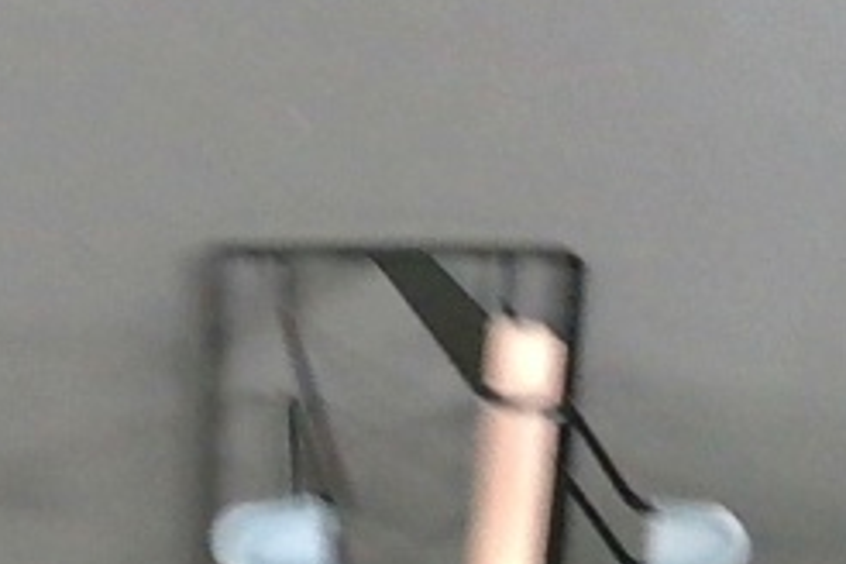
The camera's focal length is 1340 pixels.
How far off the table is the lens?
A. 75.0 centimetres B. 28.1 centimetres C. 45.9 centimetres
C.
